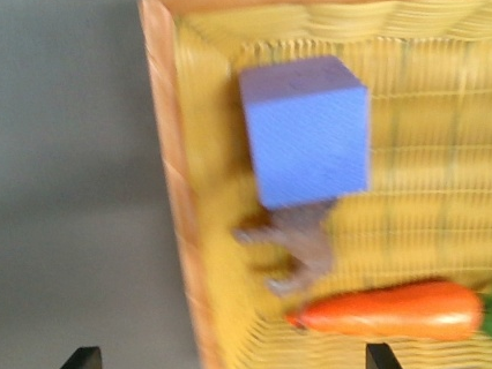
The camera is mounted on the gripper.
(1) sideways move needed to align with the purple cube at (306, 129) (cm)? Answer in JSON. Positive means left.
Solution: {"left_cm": -3.2}
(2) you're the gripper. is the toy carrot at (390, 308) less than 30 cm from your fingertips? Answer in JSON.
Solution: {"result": true}
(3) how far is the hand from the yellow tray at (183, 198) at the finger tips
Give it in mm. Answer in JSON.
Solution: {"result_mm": 98}
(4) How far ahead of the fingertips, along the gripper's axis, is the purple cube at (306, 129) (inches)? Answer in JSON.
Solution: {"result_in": 2.8}
